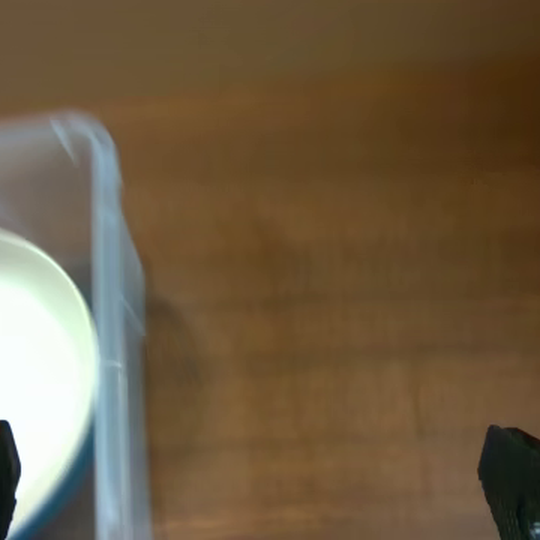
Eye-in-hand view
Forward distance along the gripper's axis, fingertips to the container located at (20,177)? 22.5 centimetres
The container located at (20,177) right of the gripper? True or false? False
